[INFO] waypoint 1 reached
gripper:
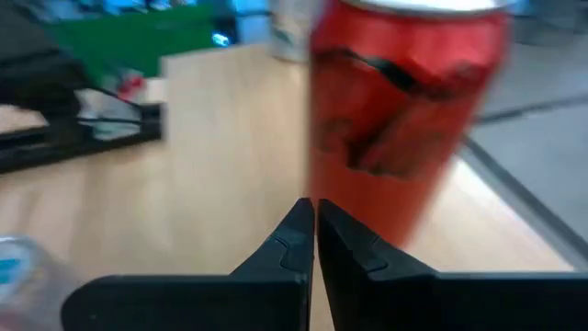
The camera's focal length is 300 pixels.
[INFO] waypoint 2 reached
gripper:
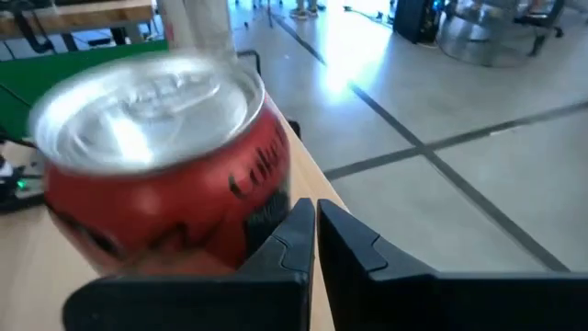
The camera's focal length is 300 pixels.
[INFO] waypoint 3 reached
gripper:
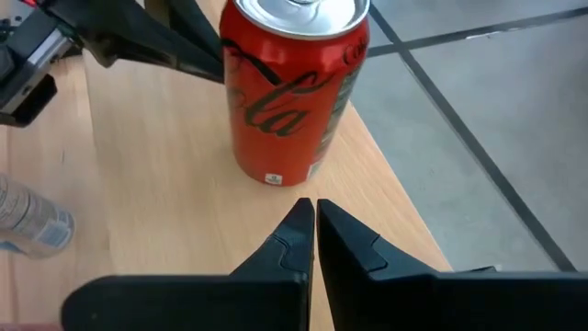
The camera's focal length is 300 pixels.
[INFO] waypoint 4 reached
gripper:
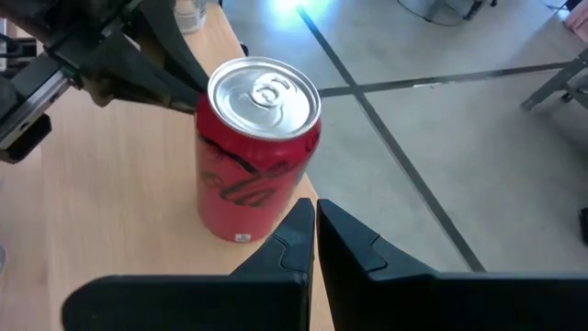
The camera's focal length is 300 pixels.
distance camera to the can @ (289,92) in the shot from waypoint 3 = 0.13 m.
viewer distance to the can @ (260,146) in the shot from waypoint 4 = 0.14 m.
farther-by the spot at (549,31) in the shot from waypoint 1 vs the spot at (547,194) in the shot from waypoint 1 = 1.14 m.
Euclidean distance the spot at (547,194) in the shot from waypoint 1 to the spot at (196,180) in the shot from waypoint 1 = 1.72 m.
